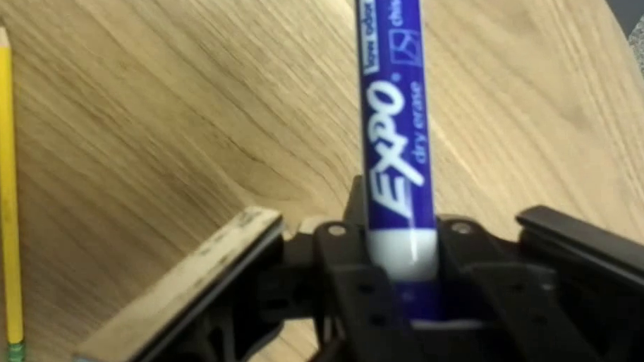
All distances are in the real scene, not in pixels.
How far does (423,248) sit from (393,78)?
0.042m

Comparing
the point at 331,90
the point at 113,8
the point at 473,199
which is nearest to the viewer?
the point at 113,8

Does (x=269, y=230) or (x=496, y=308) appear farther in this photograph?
(x=269, y=230)

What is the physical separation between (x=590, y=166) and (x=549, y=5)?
0.123m

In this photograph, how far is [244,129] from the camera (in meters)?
0.279

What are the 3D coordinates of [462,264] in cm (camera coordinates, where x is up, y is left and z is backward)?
(-1.8, -3.0, -11.2)

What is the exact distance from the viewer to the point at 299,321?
124 mm

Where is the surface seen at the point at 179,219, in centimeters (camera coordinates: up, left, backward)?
(-2.1, 8.0, -28.7)

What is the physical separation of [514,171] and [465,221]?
232mm

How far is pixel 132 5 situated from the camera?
23.7 cm

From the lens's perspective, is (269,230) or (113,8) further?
(113,8)

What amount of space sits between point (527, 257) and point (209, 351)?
0.075m

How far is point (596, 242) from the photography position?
121 mm

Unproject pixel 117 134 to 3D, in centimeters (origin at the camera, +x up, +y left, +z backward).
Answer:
(2.4, 10.5, -25.9)

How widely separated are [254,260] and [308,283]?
0.015 meters

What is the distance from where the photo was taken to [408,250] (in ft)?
0.404

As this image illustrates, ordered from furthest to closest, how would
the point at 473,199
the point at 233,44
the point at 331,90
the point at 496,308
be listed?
the point at 473,199 → the point at 331,90 → the point at 233,44 → the point at 496,308

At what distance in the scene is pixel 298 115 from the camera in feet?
0.935

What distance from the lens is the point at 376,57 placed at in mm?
132

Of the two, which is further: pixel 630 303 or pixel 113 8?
pixel 113 8

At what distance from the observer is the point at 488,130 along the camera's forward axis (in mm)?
329

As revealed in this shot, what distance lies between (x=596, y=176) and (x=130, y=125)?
0.312 metres

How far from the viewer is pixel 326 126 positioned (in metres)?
0.293
